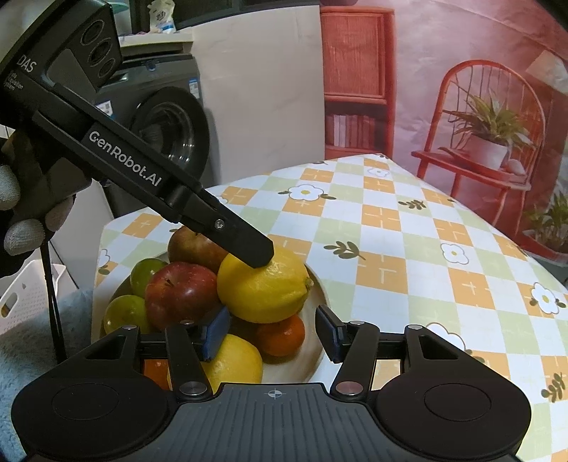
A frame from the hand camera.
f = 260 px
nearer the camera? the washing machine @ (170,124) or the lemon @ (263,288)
the lemon
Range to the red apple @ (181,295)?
around 16.7 cm
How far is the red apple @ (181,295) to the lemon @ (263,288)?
around 6.0 cm
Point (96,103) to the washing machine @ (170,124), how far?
around 44.0 cm
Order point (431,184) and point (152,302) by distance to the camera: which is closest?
point (152,302)
